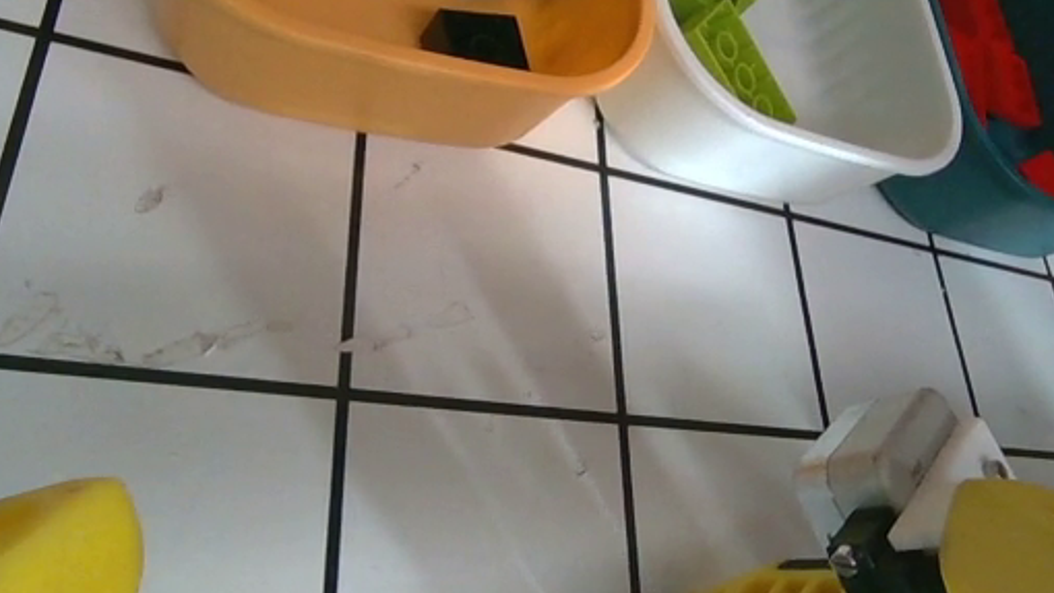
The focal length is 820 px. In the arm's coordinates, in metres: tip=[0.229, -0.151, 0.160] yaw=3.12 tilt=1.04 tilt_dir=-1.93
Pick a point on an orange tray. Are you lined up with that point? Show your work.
Orange tray: at (346, 42)
Going straight down, the gripper lands at: (248, 591)
Gap right in the picture ≈ -0.010 m (as if seen from straight overhead; perspective puts the point's pixel right of the landing spot)
Gap up in the picture ≈ 0.129 m
Picture right, in the arm's axes = (cos(yaw), sin(yaw)) = (cos(3.12), sin(3.12)) = (-1.000, 0.022)
Picture up, in the arm's axes = (-sin(yaw), cos(yaw)) = (-0.022, -1.000)
Move = gap right × picture right + gap up × picture up = -0.010 × (-1.000, 0.022) + 0.129 × (-0.022, -1.000) = (0.007, -0.129) m
Goal = tip + move = (0.229, -0.151) + (0.007, -0.129) = (0.236, -0.280) m
Distance to move = √(0.007² + (-0.129)²) = 0.129 m
Lined up (within 0.02 m)? 0.129 ≥ 0.02, so no
